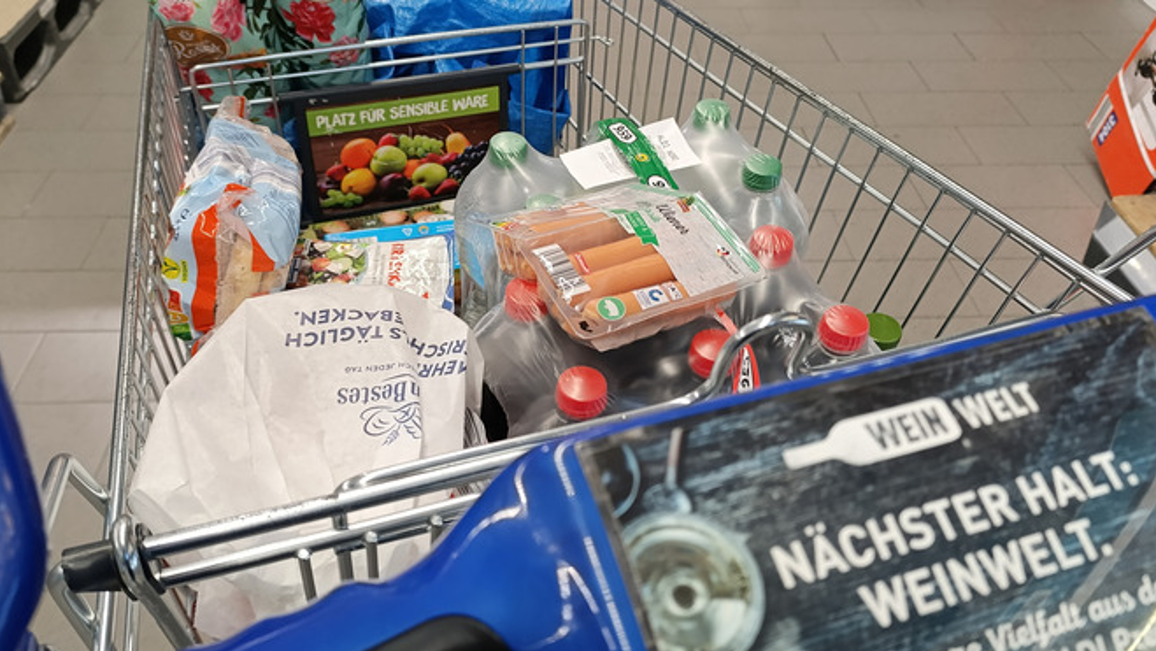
What gripper opening do I need for the bread in plastic bag near (230, 223)? approx. 9.7 cm
Edge to edge, how wide is the plastic water bottle near (493, 200)? approx. 9.2 cm
Give me the depth of the bread in plastic bag near (230, 223). approx. 88.1 cm
